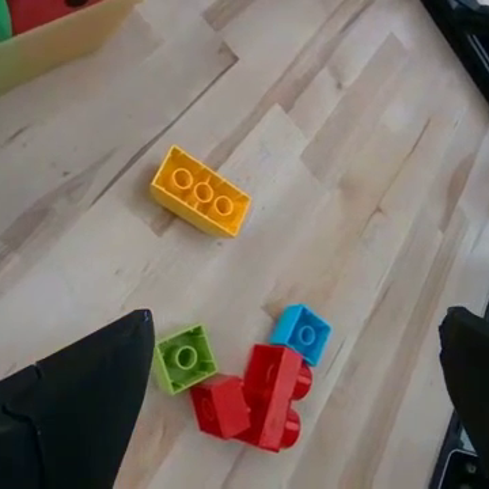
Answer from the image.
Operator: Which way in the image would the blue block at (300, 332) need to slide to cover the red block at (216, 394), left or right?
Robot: Left
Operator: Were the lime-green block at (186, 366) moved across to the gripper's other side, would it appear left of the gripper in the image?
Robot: No
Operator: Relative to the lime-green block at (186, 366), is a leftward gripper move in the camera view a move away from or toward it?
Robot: Toward
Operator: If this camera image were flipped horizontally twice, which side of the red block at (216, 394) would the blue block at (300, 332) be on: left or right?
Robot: Right
